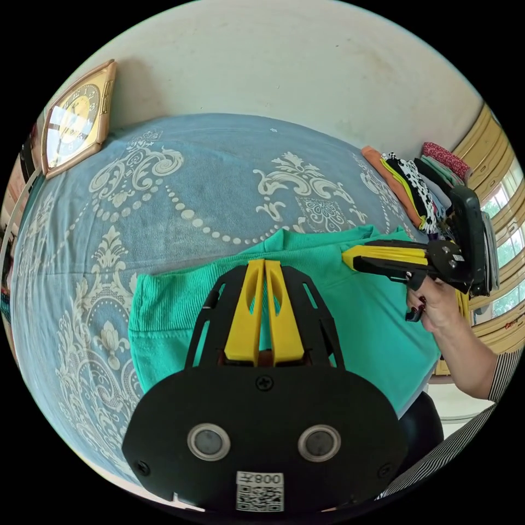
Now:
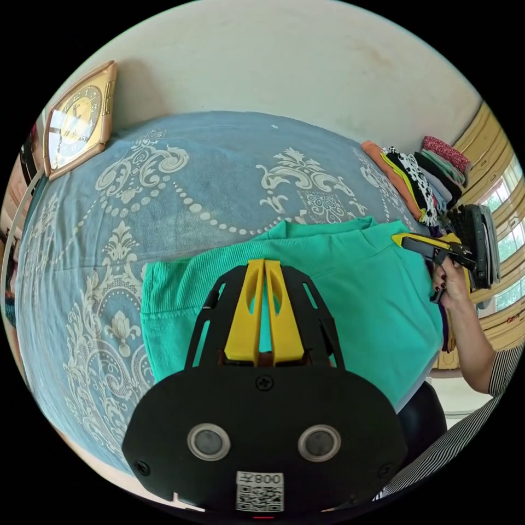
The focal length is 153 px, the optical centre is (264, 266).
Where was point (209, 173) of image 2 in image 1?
[204, 177]
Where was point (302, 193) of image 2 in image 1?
[301, 200]
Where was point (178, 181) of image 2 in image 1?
[171, 185]
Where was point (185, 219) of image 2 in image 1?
[176, 225]
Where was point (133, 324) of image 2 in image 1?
[122, 336]
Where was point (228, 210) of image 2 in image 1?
[222, 217]
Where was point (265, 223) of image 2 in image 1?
[261, 232]
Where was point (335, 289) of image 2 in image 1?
[334, 303]
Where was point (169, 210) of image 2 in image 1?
[160, 216]
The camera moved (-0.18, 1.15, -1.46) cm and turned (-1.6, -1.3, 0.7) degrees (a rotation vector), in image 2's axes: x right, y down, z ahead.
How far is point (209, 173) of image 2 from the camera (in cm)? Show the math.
Match in image 1: (204, 177)
Lens distortion: too large to triangulate
Depth by eye: about 27.0 cm
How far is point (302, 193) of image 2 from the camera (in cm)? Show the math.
Match in image 1: (301, 200)
Lens distortion: too large to triangulate
Depth by eye: about 30.6 cm
